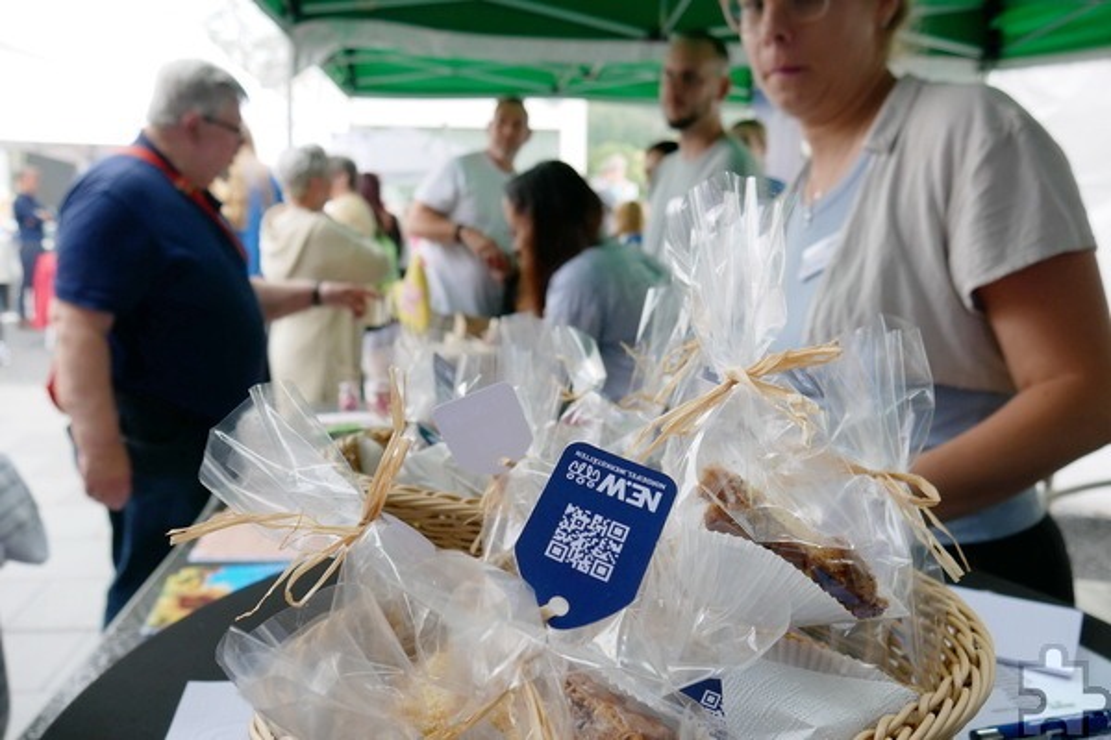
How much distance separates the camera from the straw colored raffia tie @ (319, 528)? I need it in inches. I'd say 23.6 in.
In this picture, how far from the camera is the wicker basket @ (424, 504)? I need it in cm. It's about 84.2 cm away.
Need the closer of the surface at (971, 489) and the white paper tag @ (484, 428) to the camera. The white paper tag @ (484, 428).
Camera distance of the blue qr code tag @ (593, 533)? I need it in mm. I'd say 555 mm.
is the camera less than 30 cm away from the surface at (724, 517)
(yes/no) no
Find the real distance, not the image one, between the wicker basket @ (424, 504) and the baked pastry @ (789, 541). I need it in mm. Somewhere around 309 mm.
